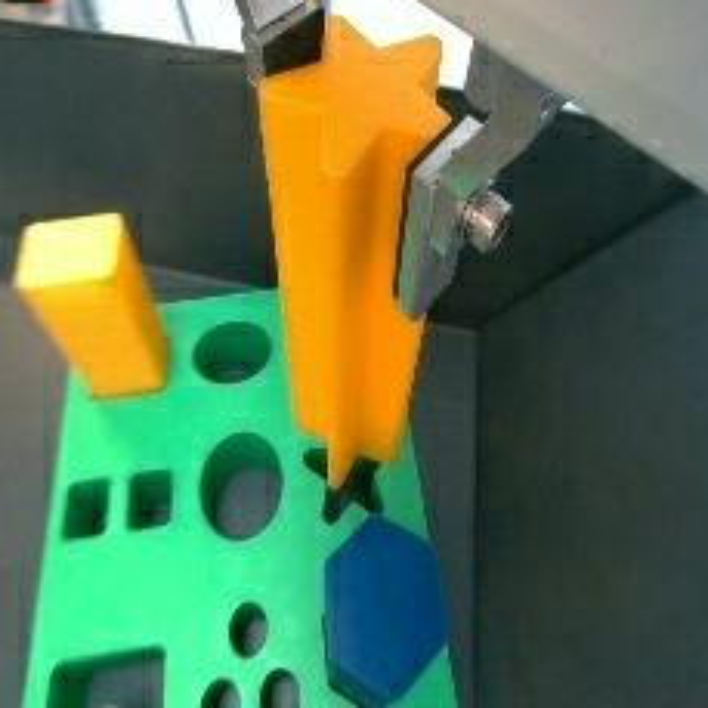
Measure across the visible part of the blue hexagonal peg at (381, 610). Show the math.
Real span ≈ 4.4 cm
Edge pixels: (326, 610), (443, 610)
Span in pixels = 443 − 326 = 117 px
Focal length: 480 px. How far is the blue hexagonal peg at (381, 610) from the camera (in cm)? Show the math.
Distance = focal length × real span / span in pixels = 480 × 4.4 / 117 = 18.1 cm
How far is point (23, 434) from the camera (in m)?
0.369
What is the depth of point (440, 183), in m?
0.115
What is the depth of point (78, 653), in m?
0.264
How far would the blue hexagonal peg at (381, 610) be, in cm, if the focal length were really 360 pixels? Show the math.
Distance = focal length × real span / span in pixels = 360 × 4.4 / 117 = 13.5 cm
